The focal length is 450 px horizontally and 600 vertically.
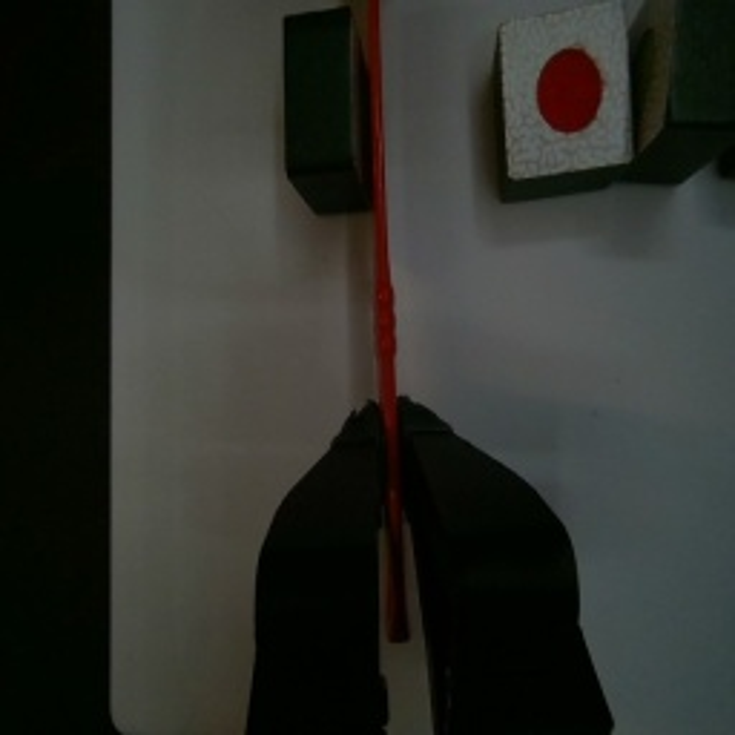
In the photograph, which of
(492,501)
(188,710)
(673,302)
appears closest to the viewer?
(492,501)

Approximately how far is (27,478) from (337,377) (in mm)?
135

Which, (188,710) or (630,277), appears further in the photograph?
(188,710)

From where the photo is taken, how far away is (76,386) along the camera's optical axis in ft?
0.593

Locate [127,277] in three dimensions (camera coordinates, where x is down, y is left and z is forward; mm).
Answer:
(-27, 97, 178)

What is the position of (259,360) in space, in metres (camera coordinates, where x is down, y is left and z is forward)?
(-0.002, 0.042, 0.170)

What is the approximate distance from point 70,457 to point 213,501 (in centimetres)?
6.3

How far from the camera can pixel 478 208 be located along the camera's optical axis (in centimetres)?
15.5

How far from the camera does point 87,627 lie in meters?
0.179

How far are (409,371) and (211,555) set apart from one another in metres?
0.093

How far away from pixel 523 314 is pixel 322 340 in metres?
0.072

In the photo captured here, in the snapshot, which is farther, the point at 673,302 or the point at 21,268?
the point at 21,268

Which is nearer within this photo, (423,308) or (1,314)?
(423,308)

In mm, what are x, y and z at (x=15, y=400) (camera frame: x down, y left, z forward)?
(10, 147, 185)

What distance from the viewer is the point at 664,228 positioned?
14.7 cm

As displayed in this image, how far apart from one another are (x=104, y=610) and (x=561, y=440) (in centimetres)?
18.2

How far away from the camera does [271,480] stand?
16.9cm

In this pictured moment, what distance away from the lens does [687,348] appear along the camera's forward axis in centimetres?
14.6

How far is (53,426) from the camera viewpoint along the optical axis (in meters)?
0.182

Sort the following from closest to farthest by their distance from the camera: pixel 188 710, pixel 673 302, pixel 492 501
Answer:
pixel 492 501 → pixel 673 302 → pixel 188 710

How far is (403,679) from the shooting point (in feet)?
0.508

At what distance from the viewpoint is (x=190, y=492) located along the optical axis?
174 millimetres

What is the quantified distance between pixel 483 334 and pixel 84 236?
0.161 m
